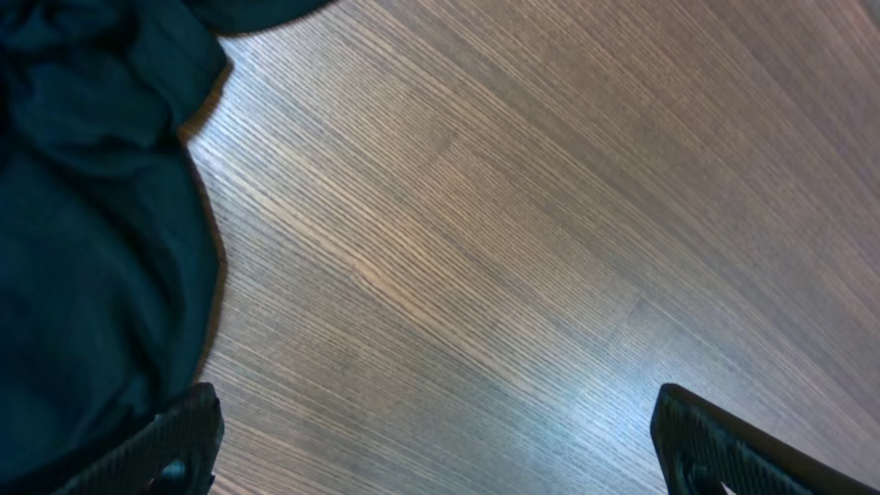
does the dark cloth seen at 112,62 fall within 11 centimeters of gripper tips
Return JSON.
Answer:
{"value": false}
